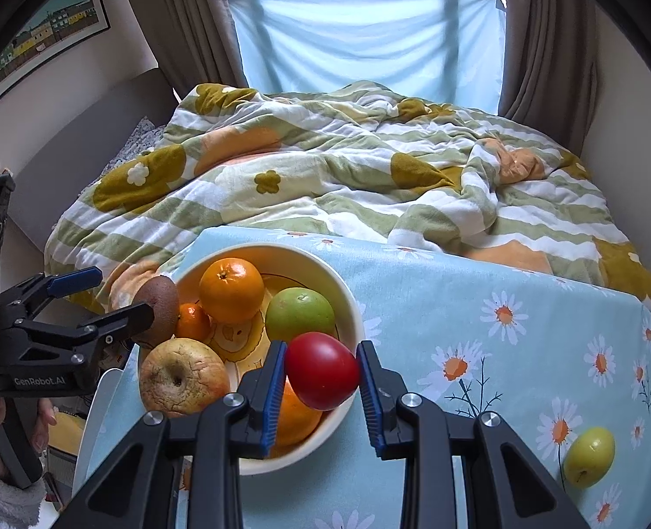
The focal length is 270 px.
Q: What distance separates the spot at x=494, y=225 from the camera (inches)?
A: 20.1 in
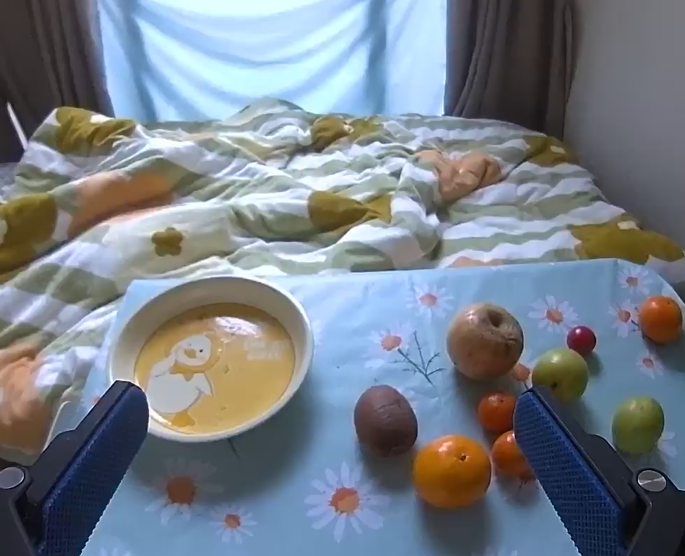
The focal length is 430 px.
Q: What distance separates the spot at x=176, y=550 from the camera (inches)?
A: 10.4 in
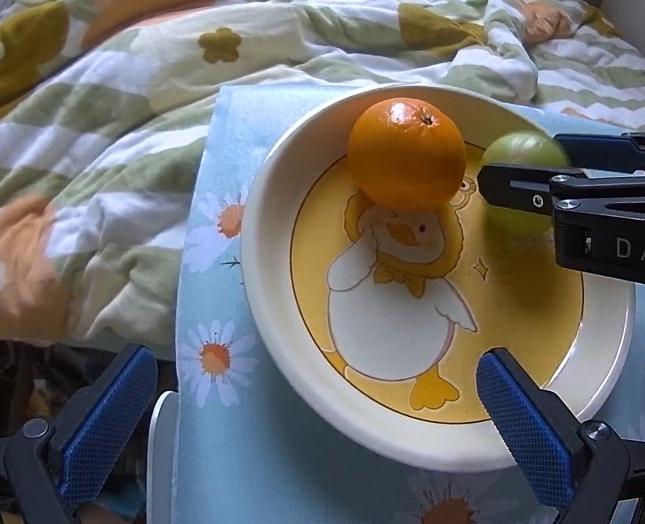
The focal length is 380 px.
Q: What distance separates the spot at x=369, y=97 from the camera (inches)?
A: 7.5 in
